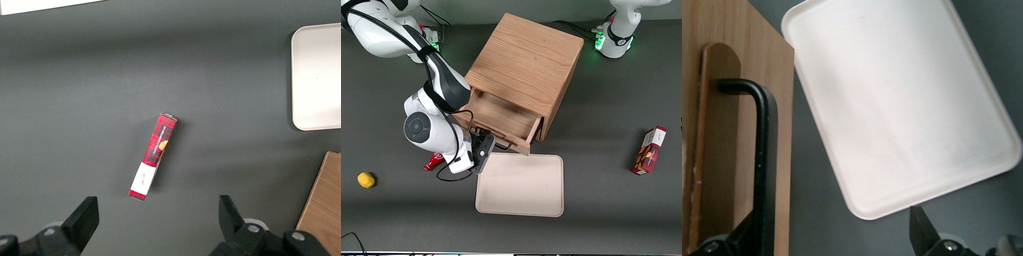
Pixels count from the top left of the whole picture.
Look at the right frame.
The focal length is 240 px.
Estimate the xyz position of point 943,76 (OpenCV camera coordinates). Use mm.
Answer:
(142, -80, 374)

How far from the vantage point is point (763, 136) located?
0.428 ft

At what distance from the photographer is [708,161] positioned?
136 millimetres

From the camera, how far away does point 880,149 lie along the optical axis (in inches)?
15.13

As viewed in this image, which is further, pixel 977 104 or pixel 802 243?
pixel 802 243

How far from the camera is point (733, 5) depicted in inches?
6.71

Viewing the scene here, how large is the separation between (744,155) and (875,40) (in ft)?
0.999

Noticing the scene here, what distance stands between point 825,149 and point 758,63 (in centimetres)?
22.2

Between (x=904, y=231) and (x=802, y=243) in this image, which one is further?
(x=802, y=243)

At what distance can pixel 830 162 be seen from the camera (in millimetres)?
396

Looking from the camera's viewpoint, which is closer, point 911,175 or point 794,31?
point 911,175

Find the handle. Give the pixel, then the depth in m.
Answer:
(764, 165), 0.127 m

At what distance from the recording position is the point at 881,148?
1.260 feet

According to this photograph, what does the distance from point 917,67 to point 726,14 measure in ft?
0.958

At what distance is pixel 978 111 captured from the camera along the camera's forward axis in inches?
14.24

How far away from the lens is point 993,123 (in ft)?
1.169

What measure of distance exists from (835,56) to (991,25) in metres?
0.250

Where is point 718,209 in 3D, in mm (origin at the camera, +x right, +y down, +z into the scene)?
(-79, 49, 141)
